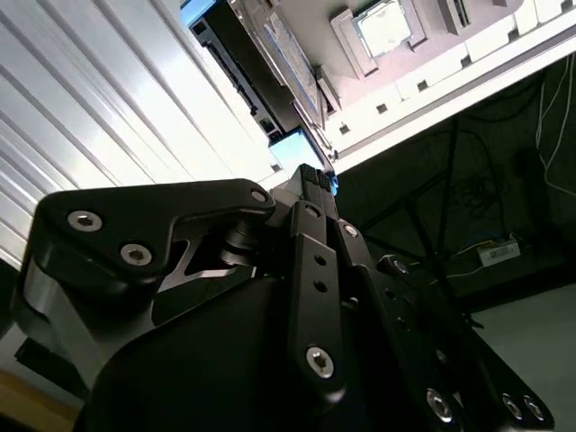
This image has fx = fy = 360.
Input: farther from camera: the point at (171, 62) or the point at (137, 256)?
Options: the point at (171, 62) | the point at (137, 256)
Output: the point at (171, 62)
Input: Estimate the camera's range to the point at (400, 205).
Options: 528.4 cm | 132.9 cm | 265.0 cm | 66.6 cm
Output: 132.9 cm
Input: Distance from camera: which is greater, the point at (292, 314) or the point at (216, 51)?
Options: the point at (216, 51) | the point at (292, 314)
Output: the point at (216, 51)
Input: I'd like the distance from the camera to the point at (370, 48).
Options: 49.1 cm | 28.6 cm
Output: 28.6 cm
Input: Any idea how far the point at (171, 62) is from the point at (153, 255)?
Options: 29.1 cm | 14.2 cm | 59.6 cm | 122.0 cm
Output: 29.1 cm
